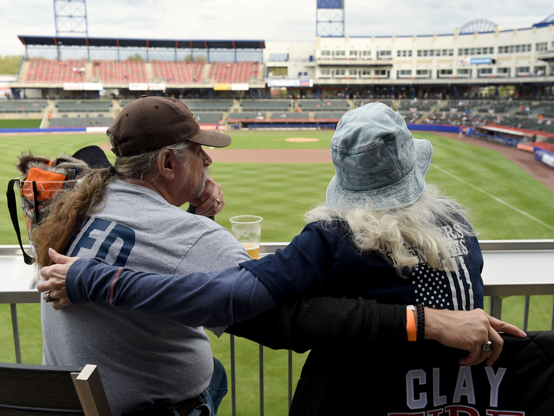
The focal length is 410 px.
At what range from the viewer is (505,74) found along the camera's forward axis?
128 feet

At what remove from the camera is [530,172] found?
1536cm

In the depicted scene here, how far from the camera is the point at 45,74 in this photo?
138 ft

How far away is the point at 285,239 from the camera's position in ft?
27.9

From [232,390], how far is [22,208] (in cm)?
121

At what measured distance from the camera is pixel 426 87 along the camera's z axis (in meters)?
42.8

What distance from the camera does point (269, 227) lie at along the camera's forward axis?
361 inches

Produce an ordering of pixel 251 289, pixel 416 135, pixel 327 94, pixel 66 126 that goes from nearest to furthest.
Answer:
pixel 251 289
pixel 416 135
pixel 66 126
pixel 327 94

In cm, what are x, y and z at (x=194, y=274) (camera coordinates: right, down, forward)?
(-22, 17, 109)

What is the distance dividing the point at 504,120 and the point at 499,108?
195 inches

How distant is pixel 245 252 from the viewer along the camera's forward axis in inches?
49.5

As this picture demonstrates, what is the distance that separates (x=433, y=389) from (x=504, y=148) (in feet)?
77.5

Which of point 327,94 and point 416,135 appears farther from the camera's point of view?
point 327,94

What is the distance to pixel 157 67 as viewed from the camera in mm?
44522

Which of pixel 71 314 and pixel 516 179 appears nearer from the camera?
pixel 71 314

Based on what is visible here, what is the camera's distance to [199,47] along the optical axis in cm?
4568

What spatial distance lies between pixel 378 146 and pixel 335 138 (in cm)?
14

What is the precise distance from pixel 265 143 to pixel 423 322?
23.2 metres

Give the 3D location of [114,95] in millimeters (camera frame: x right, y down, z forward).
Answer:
(-16420, -11304, 41945)

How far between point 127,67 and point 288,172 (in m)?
36.0

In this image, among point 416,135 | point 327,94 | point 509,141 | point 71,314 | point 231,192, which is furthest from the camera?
point 327,94

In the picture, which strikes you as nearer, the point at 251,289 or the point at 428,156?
the point at 251,289

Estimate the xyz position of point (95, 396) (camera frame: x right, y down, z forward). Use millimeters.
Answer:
(-381, 394, 871)
